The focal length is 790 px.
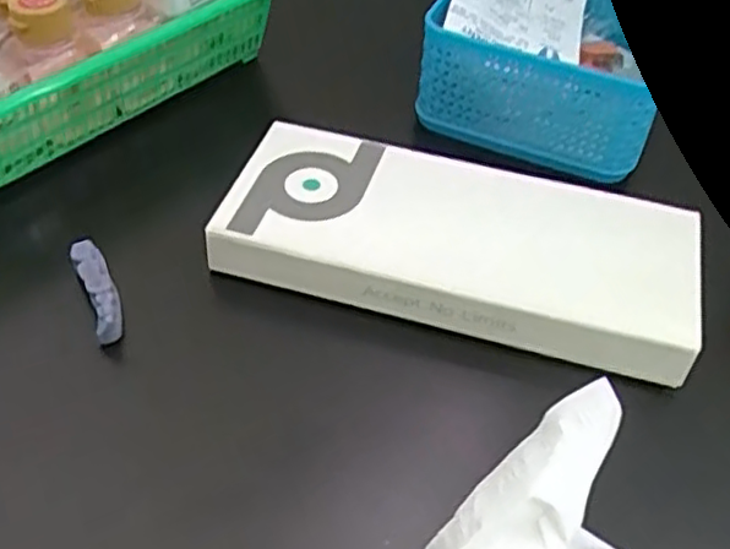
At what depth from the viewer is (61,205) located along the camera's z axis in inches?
16.94

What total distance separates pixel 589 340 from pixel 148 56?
267 millimetres

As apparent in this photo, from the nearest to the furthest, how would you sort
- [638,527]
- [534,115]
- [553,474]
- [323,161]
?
[553,474] < [638,527] < [323,161] < [534,115]

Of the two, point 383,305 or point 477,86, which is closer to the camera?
point 383,305

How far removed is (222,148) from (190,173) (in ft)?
0.09

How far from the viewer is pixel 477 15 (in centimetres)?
43.5

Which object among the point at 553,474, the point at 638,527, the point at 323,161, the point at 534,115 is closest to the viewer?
the point at 553,474

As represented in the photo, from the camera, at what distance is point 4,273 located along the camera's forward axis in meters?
0.39

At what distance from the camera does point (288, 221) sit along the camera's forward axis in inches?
14.02

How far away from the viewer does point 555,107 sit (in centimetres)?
41.5

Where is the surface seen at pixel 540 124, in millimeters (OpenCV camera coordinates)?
(94, -80, 423)

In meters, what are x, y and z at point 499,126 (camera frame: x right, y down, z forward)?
(0.073, -0.081, 0.431)

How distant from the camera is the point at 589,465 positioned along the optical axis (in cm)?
24.1

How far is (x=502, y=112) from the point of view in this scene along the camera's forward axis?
42.5 cm

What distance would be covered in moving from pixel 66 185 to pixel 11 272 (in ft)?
0.21

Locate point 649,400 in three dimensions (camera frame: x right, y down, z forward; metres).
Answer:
(0.121, 0.053, 0.336)

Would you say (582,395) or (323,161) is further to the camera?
(323,161)

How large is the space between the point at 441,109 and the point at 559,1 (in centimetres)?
10.5

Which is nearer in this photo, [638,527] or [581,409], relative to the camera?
[581,409]

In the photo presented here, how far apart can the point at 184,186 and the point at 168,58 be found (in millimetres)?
79

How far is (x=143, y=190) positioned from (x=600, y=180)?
259mm

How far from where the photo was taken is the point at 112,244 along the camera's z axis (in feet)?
1.49

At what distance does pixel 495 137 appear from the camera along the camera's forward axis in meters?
0.43
